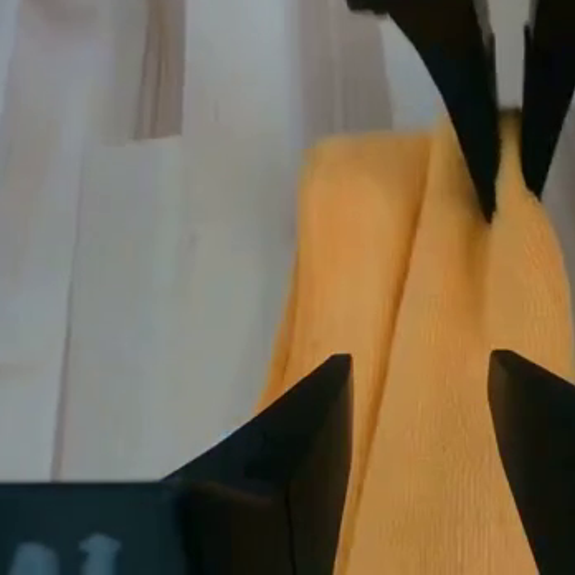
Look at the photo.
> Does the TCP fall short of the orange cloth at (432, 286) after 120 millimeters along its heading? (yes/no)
No
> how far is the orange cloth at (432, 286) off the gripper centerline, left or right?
Should be 0.4 inches to the right.
